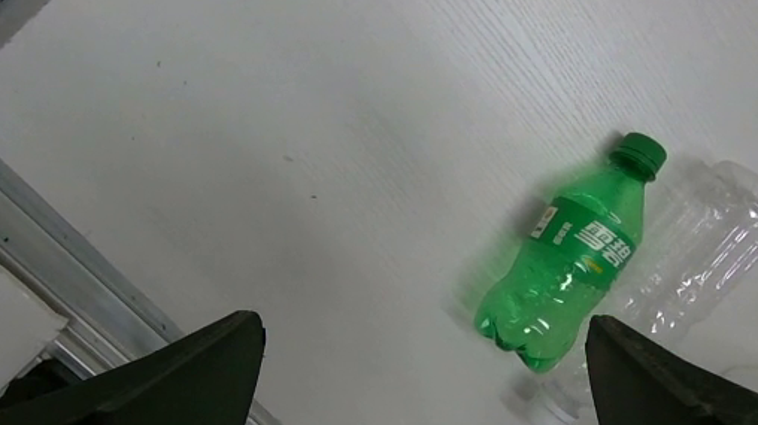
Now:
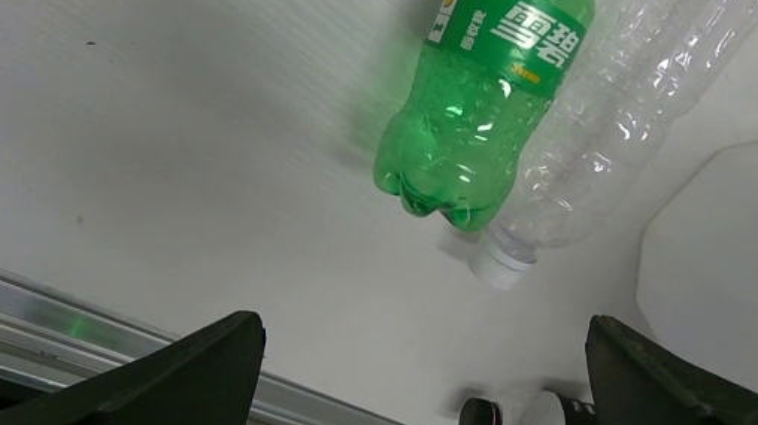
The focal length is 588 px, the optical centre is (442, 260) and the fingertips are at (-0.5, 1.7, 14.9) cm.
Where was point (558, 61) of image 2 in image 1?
[615, 262]
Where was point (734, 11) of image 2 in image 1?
[735, 255]
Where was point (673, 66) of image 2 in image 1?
[693, 283]
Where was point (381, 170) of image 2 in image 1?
[480, 317]
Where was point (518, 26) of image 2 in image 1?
[592, 235]
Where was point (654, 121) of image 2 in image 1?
[678, 320]
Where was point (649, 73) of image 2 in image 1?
[676, 286]
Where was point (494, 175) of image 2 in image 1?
[561, 334]
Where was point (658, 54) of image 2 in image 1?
[682, 275]
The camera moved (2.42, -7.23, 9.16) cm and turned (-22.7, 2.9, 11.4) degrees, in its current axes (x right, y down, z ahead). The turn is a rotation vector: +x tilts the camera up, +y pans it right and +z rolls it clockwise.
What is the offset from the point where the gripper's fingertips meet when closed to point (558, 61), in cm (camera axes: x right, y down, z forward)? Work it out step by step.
Match in image 1: (615, 262)
Lens distortion: small
Without the rotation = (615, 262) rotated by (22.7, -2.9, -11.4) degrees = (570, -16)
Shift in y = -16 - 61 = -77 px
Pixels from centre = -16 - 260 = -276 px
Depth = (focal length · move down - pixels from centre · move ahead) / shift = (588 · (-7.23) - (-276) · 9.16) / (-77) = (-4251.24 - (-2528.16)) / (-77) = -1723.08 / (-77) = 22.4 cm
Right of the camera = (x - centre x) · depth / focal length = (558 - 442) · 22.4 / 588 = 4.4 cm
Down from the camera = (y - centre y) · depth / focal length = (61 - 260) · 22.4 / 588 = -7.6 cm
Offset = (right, down, depth) - fingertips = (4.4, -7.6, 22.4) - (-0.5, 1.7, 14.9) = (4.9, -9.3, 7.5) cm
Between the fingers? no
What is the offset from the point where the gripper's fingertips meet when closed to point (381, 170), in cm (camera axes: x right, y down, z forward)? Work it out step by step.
Match in image 1: (480, 317)
Lens distortion: small
Without the rotation = (480, 317) rotated by (22.7, -2.9, -11.4) degrees = (438, 74)
Shift in y = 74 - 170 = -96 px
Pixels from centre = 74 - 260 = -186 px
Depth = (focal length · move down - pixels from centre · move ahead) / shift = (588 · (-7.23) - (-186) · 9.16) / (-96) = (-4251.24 - (-1703.76)) / (-96) = -2547.48 / (-96) = 26.5 cm
Right of the camera = (x - centre x) · depth / focal length = (381 - 442) · 26.5 / 588 = -2.7 cm
Down from the camera = (y - centre y) · depth / focal length = (170 - 260) · 26.5 / 588 = -4.1 cm
Offset = (right, down, depth) - fingertips = (-2.7, -4.1, 26.5) - (-0.5, 1.7, 14.9) = (-2.2, -5.8, 11.6) cm
Between the fingers? no
